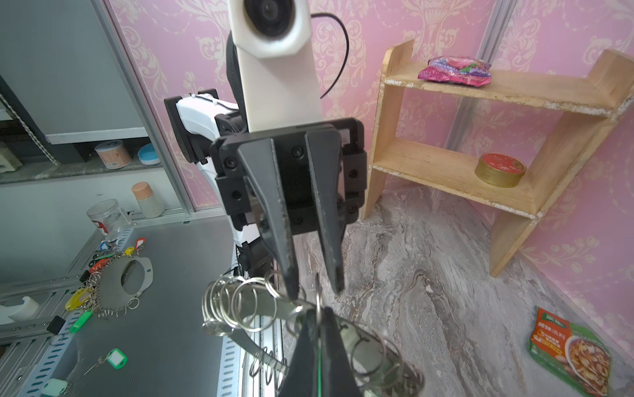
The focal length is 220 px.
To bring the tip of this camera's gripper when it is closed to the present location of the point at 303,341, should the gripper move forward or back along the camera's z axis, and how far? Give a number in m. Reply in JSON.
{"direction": "back", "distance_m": 0.021}

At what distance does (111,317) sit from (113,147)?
0.48 metres

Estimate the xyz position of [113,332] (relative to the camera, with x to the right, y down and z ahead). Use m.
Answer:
(-0.471, 0.297, 0.509)

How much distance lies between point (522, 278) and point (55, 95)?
53.25 inches

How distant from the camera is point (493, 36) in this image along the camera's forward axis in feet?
2.20

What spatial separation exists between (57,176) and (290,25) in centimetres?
104.0

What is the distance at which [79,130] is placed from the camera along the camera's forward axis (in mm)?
658

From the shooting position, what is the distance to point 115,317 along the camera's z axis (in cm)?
53.4

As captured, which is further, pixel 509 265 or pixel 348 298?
pixel 509 265

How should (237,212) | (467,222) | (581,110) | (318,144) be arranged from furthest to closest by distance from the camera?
(467,222)
(581,110)
(237,212)
(318,144)

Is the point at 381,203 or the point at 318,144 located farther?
the point at 381,203

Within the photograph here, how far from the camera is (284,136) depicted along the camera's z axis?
0.431ft

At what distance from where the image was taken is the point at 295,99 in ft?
0.46

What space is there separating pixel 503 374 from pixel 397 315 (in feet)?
0.70

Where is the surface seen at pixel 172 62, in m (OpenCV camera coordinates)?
(-0.377, -0.315, 0.571)

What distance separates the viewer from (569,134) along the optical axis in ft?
1.49

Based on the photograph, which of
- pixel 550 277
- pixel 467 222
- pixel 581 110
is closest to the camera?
pixel 581 110

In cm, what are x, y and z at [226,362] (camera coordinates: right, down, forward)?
(-19.4, 33.2, 46.8)

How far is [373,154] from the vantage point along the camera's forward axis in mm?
622

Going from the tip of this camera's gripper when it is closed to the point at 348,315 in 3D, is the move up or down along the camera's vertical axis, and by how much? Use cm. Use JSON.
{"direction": "down", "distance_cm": 22.6}

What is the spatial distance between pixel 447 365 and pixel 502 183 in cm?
41.3

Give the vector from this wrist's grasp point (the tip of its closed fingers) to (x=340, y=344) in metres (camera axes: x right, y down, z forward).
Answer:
(0.008, -0.005, -0.022)

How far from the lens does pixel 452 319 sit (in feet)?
1.74

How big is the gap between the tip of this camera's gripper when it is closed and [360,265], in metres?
0.58

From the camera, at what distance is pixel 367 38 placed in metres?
0.63

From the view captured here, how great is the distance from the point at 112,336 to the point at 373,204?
0.79 meters
